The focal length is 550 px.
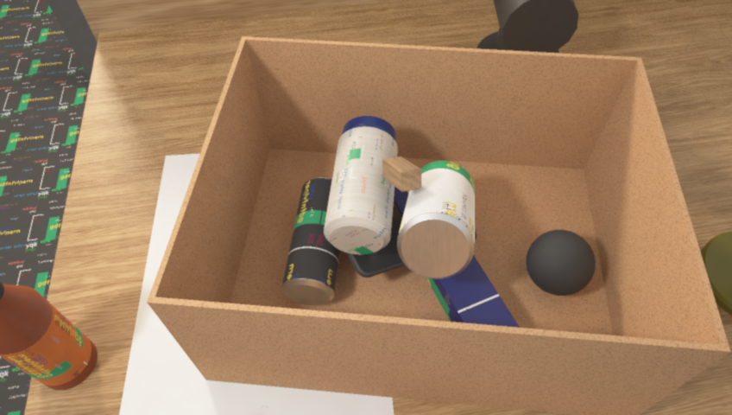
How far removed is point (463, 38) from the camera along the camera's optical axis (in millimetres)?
825

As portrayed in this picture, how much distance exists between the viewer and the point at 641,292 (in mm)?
488

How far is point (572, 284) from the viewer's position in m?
0.53

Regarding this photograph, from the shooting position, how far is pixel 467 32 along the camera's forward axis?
833 mm

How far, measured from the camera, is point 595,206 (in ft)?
2.04

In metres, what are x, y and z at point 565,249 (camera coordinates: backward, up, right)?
(-0.526, -0.040, 0.193)

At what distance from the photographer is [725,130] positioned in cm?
71.0

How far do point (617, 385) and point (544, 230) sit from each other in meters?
0.22

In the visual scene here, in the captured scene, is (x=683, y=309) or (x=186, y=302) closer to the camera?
(x=186, y=302)

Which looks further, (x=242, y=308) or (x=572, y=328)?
(x=572, y=328)

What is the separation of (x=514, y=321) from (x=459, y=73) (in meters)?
0.26

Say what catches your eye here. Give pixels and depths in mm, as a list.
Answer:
- block (401, 174): 480 mm
- can (439, 222): 452 mm
- ball (560, 262): 524 mm

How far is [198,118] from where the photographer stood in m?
0.73

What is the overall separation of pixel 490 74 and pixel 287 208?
0.27 meters

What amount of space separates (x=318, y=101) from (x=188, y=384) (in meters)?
0.33

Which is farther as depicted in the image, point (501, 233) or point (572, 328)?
point (501, 233)

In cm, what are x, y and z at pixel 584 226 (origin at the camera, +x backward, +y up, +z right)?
(-62.0, -2.2, 24.9)

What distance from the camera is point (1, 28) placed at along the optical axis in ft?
7.75
